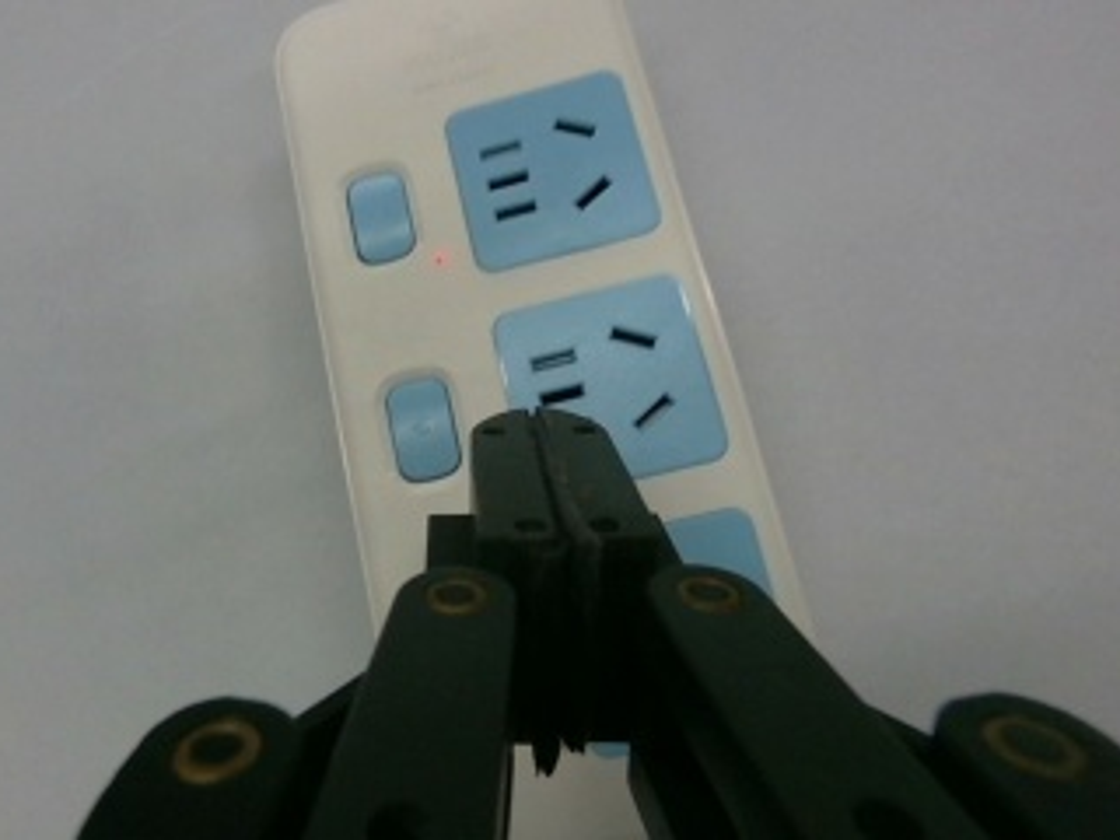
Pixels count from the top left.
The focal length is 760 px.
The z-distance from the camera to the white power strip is 13.7cm.
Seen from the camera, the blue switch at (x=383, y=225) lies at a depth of 14.3cm.
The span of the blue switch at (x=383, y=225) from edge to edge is 1.1cm.
